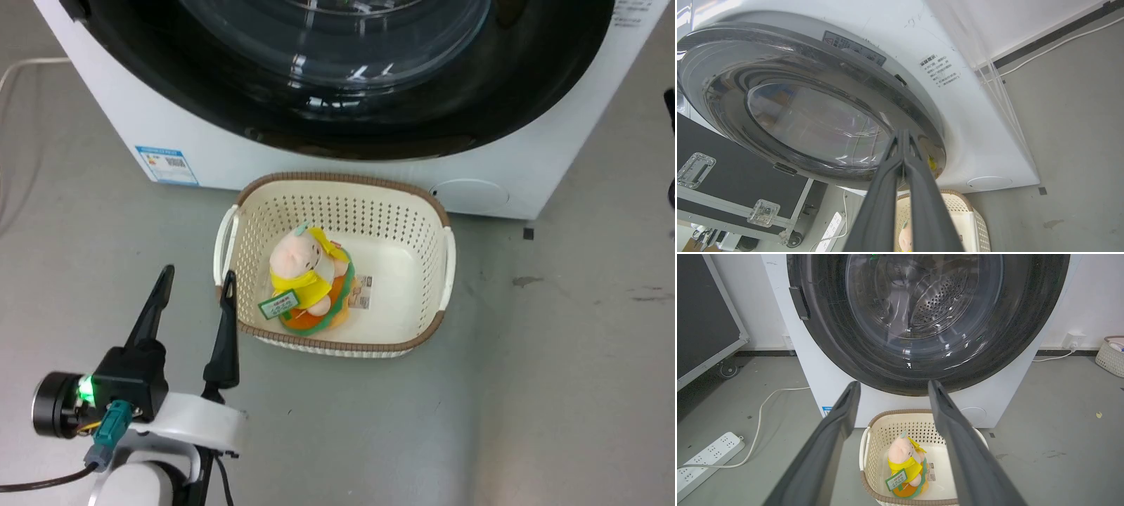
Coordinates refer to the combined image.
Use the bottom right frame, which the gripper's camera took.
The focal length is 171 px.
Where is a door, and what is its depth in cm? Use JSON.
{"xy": [921, 370], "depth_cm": 40.7}
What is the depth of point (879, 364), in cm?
40.4
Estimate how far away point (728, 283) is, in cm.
82.8
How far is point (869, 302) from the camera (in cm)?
38.0
